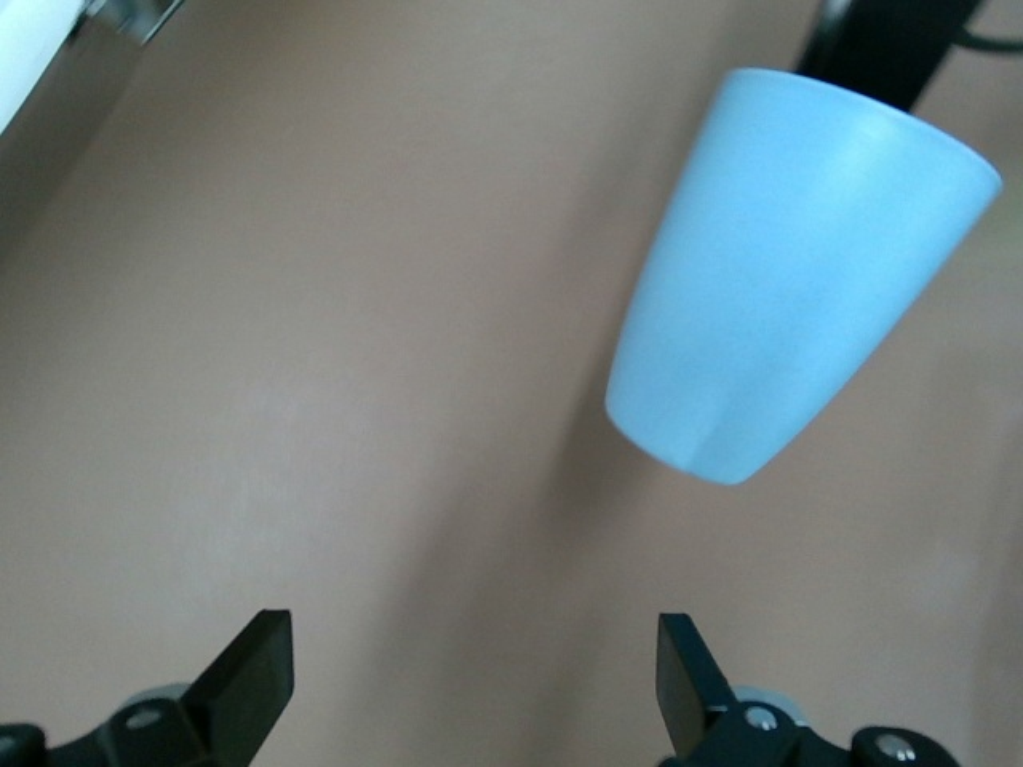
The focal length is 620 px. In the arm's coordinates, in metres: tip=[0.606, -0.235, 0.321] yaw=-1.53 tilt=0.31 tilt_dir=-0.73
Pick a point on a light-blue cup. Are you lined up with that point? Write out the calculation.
Light-blue cup: at (822, 203)
Where the gripper would land: (414, 527)
Error right in the image ≈ 0.133 m
Error up in the image ≈ 0.137 m
Image right, in the arm's axes = (cos(yaw), sin(yaw)) = (cos(-1.53), sin(-1.53)) = (0.041, -0.999)
Image up, in the arm's axes = (-sin(yaw), cos(yaw)) = (0.999, 0.041)
Move = error right * image right + error up * image up = 0.133 * (0.041, -0.999) + 0.137 * (0.999, 0.041) = (0.142, -0.127) m
New position = tip + move = (0.606, -0.235) + (0.142, -0.127) = (0.748, -0.362) m
Length of the move = sqrt(0.142^2 + (-0.127)^2) = 0.191 m
Lined up (within 0.02 m)? 0.191 >= 0.02, so no
